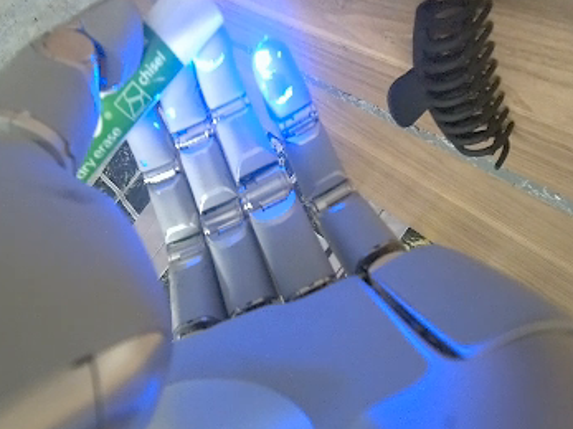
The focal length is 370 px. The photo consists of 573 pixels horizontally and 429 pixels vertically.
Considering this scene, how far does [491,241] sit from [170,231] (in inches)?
15.49

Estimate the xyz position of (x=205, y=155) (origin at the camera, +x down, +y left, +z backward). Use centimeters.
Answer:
(-2.0, 3.1, -13.7)

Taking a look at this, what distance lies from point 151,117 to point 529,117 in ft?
0.752

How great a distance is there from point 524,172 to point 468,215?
5.14 inches

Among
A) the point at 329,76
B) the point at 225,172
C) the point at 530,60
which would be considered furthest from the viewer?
the point at 329,76

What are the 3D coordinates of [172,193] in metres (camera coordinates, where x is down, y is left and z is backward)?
(-0.007, 0.045, -0.141)

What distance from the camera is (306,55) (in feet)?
1.259

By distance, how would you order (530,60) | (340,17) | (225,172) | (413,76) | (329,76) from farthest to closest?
(329,76) > (340,17) > (413,76) > (530,60) > (225,172)

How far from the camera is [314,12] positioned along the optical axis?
314 millimetres

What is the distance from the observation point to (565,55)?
198 mm

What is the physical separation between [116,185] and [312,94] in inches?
25.60

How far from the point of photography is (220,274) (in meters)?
0.130

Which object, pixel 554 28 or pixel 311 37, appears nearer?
pixel 554 28

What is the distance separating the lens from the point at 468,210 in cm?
41.1

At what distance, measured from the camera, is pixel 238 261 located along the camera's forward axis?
0.126 meters

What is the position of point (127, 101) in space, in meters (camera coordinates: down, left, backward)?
(-0.038, 0.059, -0.129)

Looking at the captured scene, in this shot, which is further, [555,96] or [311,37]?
[311,37]

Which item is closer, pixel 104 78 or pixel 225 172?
pixel 104 78

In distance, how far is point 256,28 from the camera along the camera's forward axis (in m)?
0.418

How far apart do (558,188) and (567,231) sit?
57 millimetres

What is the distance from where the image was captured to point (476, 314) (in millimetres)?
70

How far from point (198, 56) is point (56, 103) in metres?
0.063

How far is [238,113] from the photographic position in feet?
0.445
